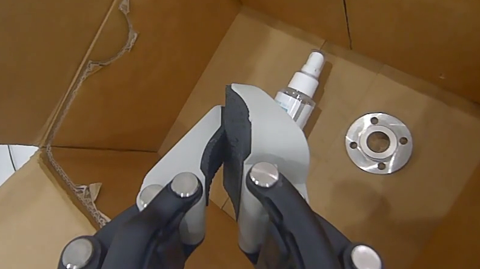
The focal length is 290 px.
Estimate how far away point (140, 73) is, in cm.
29.3
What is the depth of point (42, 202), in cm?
20.9
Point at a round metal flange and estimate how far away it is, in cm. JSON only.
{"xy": [377, 142], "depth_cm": 27.1}
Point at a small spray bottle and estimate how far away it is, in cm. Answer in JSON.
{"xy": [297, 100], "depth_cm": 28.1}
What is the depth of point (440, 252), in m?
0.206
